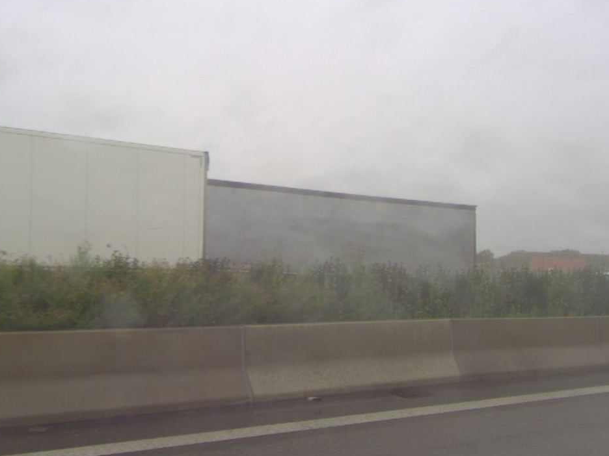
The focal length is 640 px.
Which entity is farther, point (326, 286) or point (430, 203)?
point (430, 203)

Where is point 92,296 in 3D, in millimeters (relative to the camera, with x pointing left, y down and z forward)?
(2246, 690, 6521)

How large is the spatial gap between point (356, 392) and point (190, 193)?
26.9 feet

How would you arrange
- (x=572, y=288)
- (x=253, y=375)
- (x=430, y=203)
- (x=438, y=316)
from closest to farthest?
(x=253, y=375), (x=438, y=316), (x=572, y=288), (x=430, y=203)

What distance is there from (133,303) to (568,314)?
7746 mm

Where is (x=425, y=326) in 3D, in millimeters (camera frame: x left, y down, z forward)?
(-1643, 1316, 9092)

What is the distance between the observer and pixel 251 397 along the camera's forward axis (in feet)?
23.4

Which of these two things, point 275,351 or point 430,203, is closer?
point 275,351

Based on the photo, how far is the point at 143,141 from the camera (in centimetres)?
1457

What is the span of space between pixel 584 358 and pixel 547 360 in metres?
0.94

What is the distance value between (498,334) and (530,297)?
1.64 metres

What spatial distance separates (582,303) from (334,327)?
20.2 feet

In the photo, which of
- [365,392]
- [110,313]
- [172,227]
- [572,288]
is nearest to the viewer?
[110,313]

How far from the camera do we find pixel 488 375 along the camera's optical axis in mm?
9507

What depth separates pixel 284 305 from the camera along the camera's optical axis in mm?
7851

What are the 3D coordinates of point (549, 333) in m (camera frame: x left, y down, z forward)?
(-3.89, 1.65, 10.80)

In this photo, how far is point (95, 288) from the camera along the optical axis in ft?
22.1

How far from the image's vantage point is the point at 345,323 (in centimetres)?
831

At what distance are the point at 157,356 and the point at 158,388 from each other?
13.0 inches

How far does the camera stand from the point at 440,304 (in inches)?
395

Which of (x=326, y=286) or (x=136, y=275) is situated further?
(x=326, y=286)

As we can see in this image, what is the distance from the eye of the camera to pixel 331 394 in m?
7.98

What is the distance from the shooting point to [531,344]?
34.0 ft
